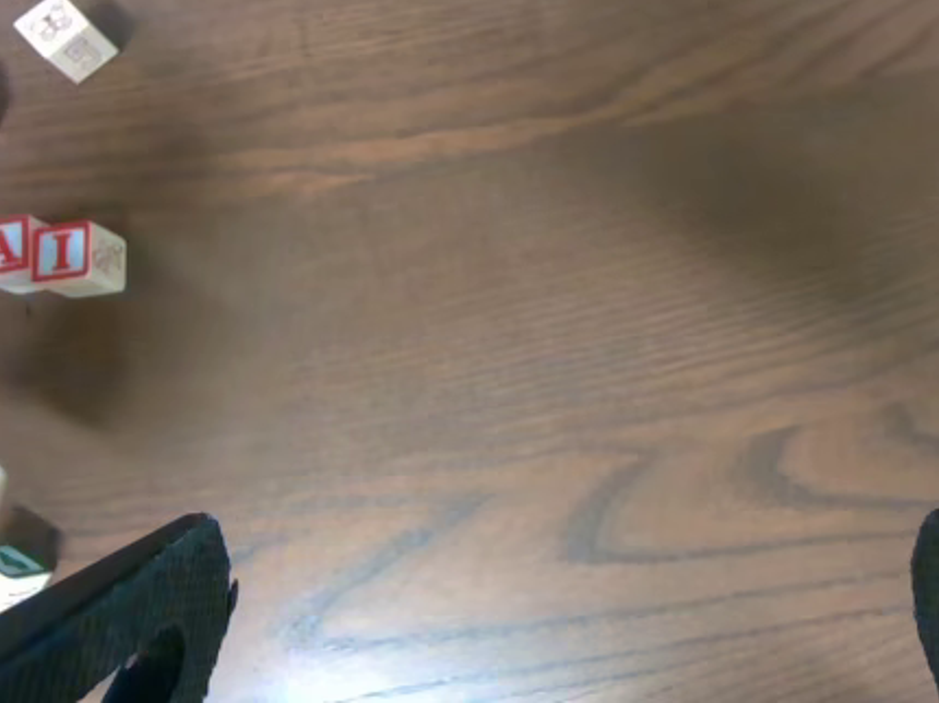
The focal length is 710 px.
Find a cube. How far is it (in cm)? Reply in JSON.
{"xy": [79, 252], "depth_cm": 35.3}
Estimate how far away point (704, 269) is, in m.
0.38
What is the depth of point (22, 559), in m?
0.34
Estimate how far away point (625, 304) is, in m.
0.38
